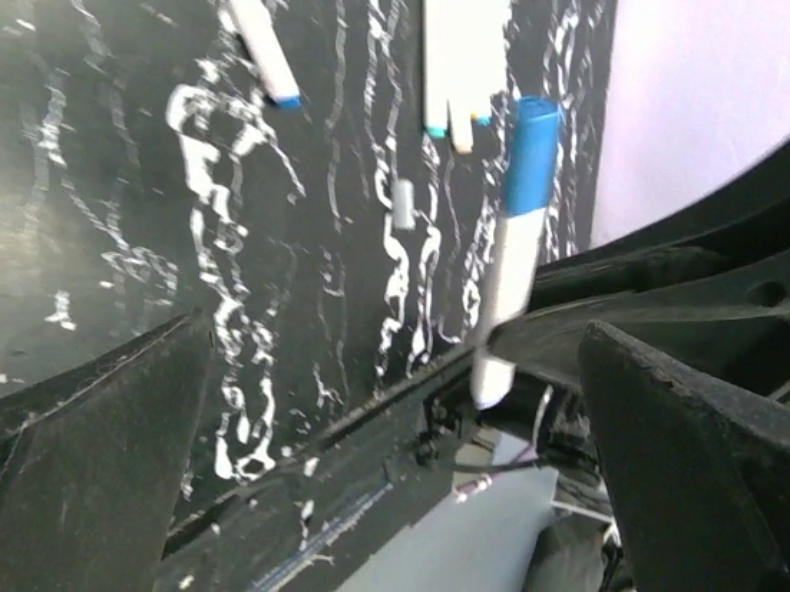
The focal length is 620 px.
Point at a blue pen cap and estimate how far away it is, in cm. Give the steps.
Location: (538, 112)
Endpoints: (523, 213), (542, 97)
Size in the image = √((542 - 523)² + (213 - 97)²) = 118 px
Real size ≈ 3.0 cm
Depth = focal length × real size / size in the image = 620 × 3.0 / 118 = 15.8 cm
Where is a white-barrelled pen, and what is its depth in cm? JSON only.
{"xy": [438, 17], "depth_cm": 39.1}
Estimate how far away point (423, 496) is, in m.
0.52
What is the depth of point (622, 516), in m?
0.12
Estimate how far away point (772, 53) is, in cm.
61.0
